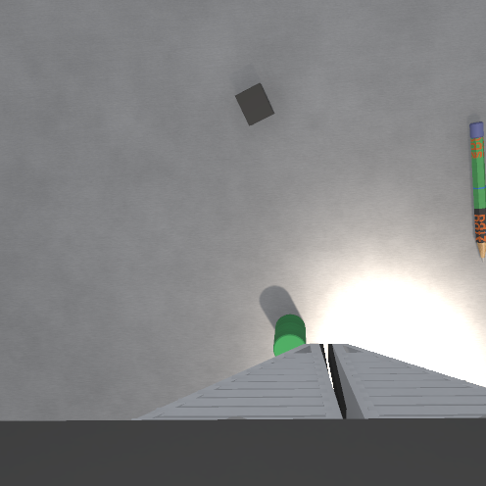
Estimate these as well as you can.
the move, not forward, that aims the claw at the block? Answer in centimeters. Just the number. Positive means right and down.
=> [-3.4, -7.6]
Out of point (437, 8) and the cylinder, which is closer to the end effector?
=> cylinder
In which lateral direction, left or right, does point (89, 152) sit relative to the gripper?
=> left
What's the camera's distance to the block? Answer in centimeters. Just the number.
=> 38.7
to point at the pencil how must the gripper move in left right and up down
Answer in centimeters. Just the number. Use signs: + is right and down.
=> [15.8, -1.0]
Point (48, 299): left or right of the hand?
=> left
